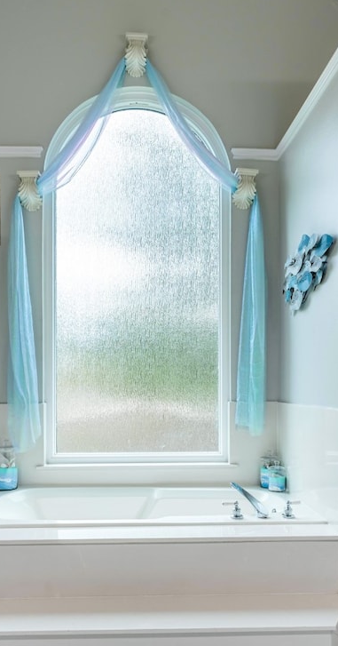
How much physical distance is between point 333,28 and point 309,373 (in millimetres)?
1923

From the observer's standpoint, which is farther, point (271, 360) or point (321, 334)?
point (271, 360)

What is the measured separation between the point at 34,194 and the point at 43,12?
0.95 m

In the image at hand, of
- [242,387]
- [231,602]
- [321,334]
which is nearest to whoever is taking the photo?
[231,602]

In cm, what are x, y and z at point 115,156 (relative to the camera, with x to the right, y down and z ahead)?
(-30, -91, 338)

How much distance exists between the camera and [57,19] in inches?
128

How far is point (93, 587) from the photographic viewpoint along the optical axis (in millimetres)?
2137

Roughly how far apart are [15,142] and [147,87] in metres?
0.76

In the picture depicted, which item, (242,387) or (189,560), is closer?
(189,560)

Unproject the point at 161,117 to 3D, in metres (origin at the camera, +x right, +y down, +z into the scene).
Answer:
(-0.04, -1.12, 3.41)

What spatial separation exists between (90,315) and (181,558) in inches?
59.8

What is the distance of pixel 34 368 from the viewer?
3.07 metres

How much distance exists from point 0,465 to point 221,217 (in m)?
1.79

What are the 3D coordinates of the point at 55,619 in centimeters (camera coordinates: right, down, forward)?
(-39, 104, 197)

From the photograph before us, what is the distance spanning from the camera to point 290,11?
3380 millimetres

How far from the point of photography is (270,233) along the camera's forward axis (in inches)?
131

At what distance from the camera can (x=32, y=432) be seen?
306 centimetres

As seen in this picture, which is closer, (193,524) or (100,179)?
(193,524)

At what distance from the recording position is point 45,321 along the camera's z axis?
321 centimetres

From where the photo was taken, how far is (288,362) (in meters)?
3.10

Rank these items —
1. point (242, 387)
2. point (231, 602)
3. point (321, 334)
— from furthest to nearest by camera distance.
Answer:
point (242, 387)
point (321, 334)
point (231, 602)

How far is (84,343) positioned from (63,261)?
0.46 meters

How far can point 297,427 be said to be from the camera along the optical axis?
9.40ft
